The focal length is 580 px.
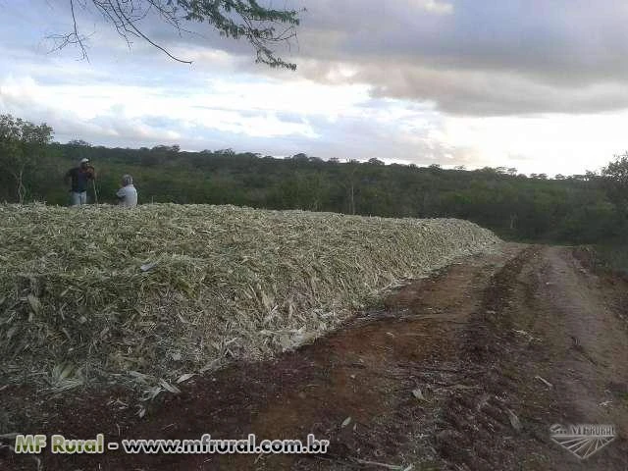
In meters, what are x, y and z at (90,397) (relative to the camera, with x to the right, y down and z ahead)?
(-1.40, 1.02, 3.67)

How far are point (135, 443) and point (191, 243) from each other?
10.6 feet

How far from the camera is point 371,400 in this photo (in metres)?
3.76

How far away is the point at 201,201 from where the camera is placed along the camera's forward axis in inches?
1110

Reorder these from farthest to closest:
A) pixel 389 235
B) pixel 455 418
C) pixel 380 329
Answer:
pixel 389 235, pixel 380 329, pixel 455 418

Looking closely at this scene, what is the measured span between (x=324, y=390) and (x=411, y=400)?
57 centimetres

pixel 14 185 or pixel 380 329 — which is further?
pixel 14 185

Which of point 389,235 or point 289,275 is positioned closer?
point 289,275

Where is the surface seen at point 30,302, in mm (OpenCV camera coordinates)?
(-2065, 490, 4262)

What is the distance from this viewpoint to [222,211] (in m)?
9.19

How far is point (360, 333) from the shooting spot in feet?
17.9

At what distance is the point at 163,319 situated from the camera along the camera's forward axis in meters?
4.35

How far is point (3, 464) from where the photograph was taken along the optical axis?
302 centimetres

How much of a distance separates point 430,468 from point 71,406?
2.16m

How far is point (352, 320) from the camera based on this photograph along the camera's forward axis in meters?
6.10

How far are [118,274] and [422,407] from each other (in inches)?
101

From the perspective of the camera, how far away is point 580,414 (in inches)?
148

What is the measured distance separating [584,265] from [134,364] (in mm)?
12360

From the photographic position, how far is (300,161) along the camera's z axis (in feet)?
185

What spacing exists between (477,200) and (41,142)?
1304 inches

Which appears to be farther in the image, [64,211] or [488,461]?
[64,211]

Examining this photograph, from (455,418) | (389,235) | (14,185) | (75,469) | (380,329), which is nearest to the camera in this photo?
(75,469)

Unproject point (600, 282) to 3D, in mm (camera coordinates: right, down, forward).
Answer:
(5133, 836, 10484)
